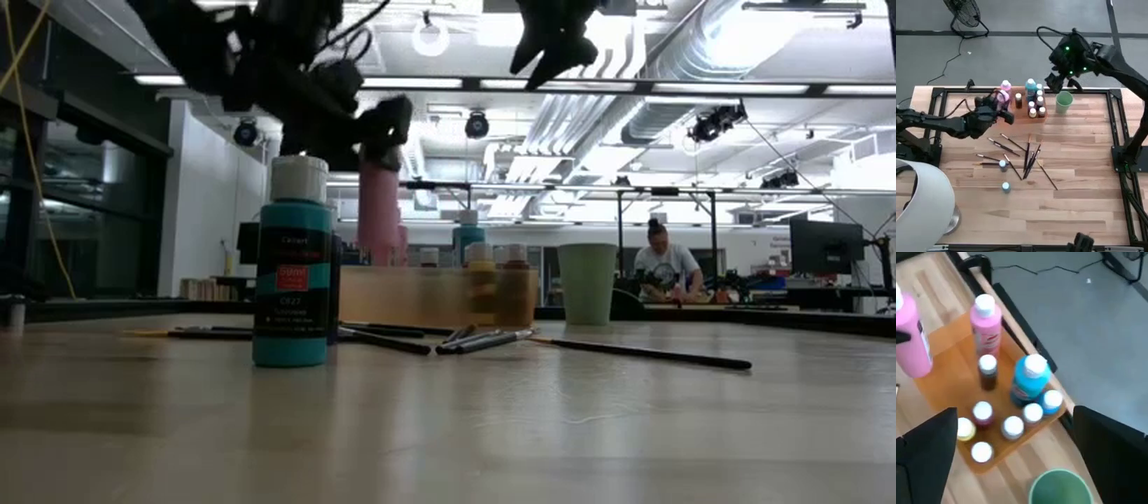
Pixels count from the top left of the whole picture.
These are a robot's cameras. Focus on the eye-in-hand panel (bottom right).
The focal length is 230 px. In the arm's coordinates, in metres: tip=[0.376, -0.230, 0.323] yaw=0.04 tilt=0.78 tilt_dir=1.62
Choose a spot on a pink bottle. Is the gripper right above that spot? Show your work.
Pink bottle: at (899, 317)
Where the gripper would land: (1006, 461)
Offset right in the picture ≈ -0.115 m
Offset up in the picture ≈ 0.127 m
Picture right, in the arm's axes = (cos(yaw), sin(yaw)) = (cos(0.04), sin(0.04)) = (0.999, 0.040)
Picture up, in the arm's axes = (-sin(yaw), cos(yaw)) = (-0.040, 0.999)
Move = offset right × picture right + offset up × picture up = -0.115 × (0.999, 0.040) + 0.127 × (-0.040, 0.999) = (-0.120, 0.122) m
New position = tip + move = (0.376, -0.230) + (-0.120, 0.122) = (0.256, -0.108) m
Distance to move = √((-0.120)² + 0.122²) = 0.171 m
Lined up (within 0.02 m)? 0.171 ≥ 0.02, so no
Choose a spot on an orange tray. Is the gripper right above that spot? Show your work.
Orange tray: at (945, 371)
Where the gripper would land: (1006, 461)
Offset right in the picture ≈ -0.119 m
Offset up in the picture ≈ 0.170 m
Picture right, in the arm's axes = (cos(yaw), sin(yaw)) = (cos(0.04), sin(0.04)) = (0.999, 0.040)
Picture up, in the arm's axes = (-sin(yaw), cos(yaw)) = (-0.040, 0.999)
Move = offset right × picture right + offset up × picture up = -0.119 × (0.999, 0.040) + 0.170 × (-0.040, 0.999) = (-0.126, 0.165) m
New position = tip + move = (0.376, -0.230) + (-0.126, 0.165) = (0.250, -0.065) m
Distance to move = √((-0.126)² + 0.165²) = 0.208 m
Lined up (within 0.02 m)? 0.208 ≥ 0.02, so no
